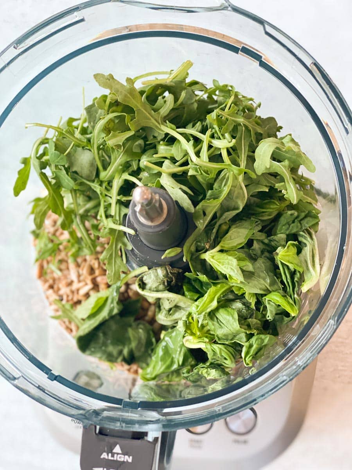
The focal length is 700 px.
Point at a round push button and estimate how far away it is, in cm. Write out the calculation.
Location: (242, 421)
Edges: (227, 427), (256, 415)
Span in the image = sqrt((256 - 227)^2 + (427 - 415)^2) = 31 px
True span: about 2.3 cm
Distance = focal length * true span / span in the image = 700 * 2.3 / 31 = 51.9 cm
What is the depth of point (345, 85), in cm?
56.1
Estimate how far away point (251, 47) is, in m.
0.474
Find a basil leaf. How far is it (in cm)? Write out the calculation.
Location: (168, 357)
Edges: (148, 380), (182, 334)
Span in the image = sqrt((182 - 148)^2 + (380 - 334)^2) = 57 px
True span: about 4.0 cm
Distance = focal length * true span / span in the image = 700 * 4.0 / 57 = 49.1 cm
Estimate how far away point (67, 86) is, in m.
0.514
